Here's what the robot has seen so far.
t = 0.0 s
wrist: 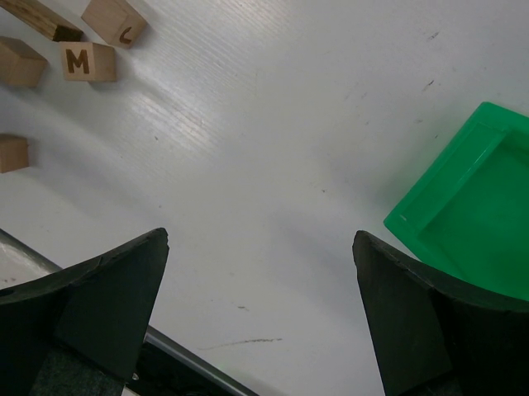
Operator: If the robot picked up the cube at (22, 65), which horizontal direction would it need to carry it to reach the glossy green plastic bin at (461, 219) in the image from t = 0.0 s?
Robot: right
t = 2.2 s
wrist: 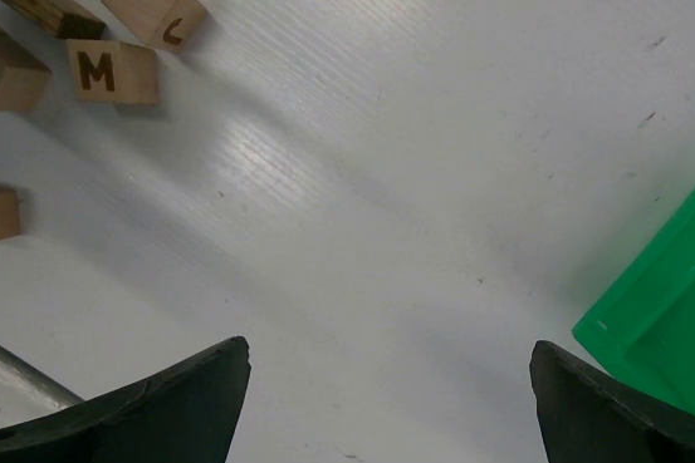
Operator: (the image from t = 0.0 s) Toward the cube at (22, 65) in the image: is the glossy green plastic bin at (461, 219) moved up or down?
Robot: up
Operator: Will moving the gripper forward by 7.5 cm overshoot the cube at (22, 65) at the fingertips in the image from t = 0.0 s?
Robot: no
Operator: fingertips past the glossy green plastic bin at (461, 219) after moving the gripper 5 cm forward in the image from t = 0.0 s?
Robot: no
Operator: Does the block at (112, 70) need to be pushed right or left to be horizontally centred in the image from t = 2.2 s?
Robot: right
